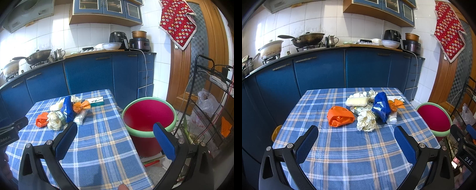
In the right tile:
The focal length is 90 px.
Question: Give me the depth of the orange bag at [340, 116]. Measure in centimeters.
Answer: That's 27.6 cm.

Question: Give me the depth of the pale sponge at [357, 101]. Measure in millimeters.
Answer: Roughly 321 mm from the viewpoint.

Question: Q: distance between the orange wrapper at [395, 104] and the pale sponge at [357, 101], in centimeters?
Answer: ~13.6 cm

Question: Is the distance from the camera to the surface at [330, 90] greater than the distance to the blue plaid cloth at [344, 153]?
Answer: Yep.

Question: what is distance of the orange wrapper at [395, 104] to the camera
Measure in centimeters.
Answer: About 29.7 cm.

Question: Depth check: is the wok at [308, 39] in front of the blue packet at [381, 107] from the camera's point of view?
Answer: Nope.

